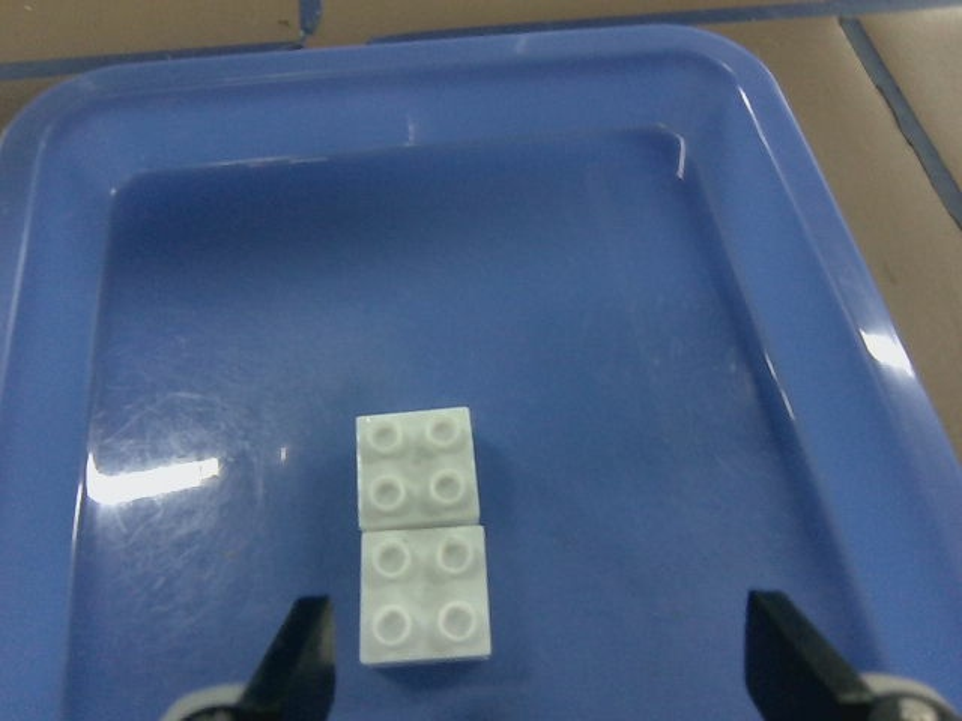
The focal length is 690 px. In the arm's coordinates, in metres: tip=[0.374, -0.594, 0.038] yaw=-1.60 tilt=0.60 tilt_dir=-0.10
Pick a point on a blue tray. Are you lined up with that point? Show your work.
Blue tray: at (576, 236)
Spot straight below the gripper: (523, 637)
Gap right in the image ≈ 0.024 m
Gap up in the image ≈ 0.135 m
Image right, in the arm's axes = (cos(yaw), sin(yaw)) = (cos(-1.60), sin(-1.60)) = (-0.029, -1.000)
Image up, in the arm's axes = (-sin(yaw), cos(yaw)) = (1.000, -0.029)
Move = gap right * image right + gap up * image up = 0.024 * (-0.029, -1.000) + 0.135 * (1.000, -0.029) = (0.134, -0.028) m
Target = tip + move = (0.374, -0.594) + (0.134, -0.028) = (0.508, -0.622) m
Distance to move = sqrt(0.134^2 + (-0.028)^2) = 0.137 m
Lined up (within 0.02 m)? 0.137 >= 0.02, so no
